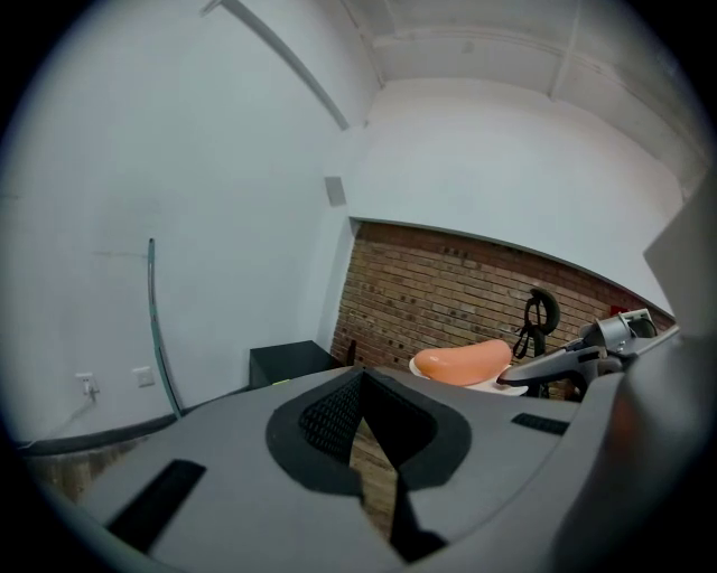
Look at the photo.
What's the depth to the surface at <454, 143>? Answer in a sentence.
The camera sees the surface at <454, 143> at a depth of 0.897 meters.

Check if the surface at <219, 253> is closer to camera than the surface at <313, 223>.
Yep.

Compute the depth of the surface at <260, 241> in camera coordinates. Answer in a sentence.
The surface at <260, 241> appears at a camera distance of 0.793 meters.

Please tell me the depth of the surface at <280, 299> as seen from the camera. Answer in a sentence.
By my estimate, the surface at <280, 299> is 1.003 meters from the camera.

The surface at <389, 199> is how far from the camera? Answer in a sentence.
The surface at <389, 199> lies at roughly 1.087 meters from the camera.

